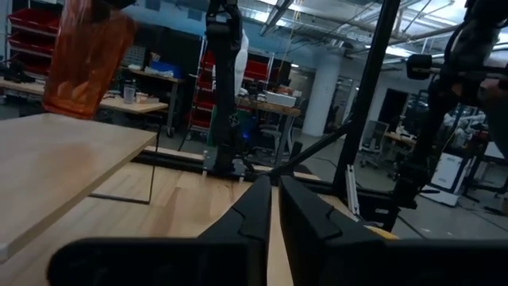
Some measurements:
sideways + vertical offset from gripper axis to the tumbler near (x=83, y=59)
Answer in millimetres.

257 millimetres to the left and 46 millimetres up

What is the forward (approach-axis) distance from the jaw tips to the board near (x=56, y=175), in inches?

5.0 inches

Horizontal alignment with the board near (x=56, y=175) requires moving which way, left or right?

left

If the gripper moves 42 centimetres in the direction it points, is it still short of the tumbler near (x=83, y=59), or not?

no

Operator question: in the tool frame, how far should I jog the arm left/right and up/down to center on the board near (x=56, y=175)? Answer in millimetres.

206 millimetres to the left and 57 millimetres down

